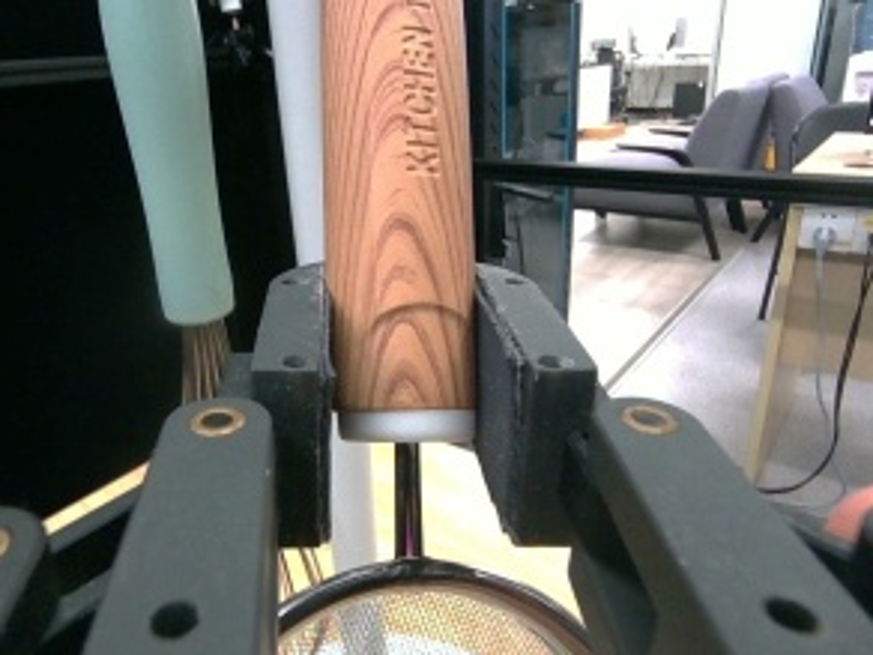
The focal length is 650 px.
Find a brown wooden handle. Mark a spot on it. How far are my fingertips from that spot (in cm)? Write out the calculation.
Where the fingertips would meet: pixel (411, 340), depth ≈ 11.2 cm
Brown wooden handle: pixel (396, 55), depth ≈ 10.0 cm
Forward = object depth − fingertip depth = 10.0 − 11.2 = -1.2 cm
Right of the fingertips ≈ -0.3 cm
Down from the fingertips ≈ -4.4 cm
Total distance = √(forward² + right² + down²) = √((-1.2)² + (-0.3)² + (-4.4)²) = 4.6 cm
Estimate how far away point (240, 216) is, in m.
1.489
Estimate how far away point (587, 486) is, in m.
0.072
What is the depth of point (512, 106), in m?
1.716
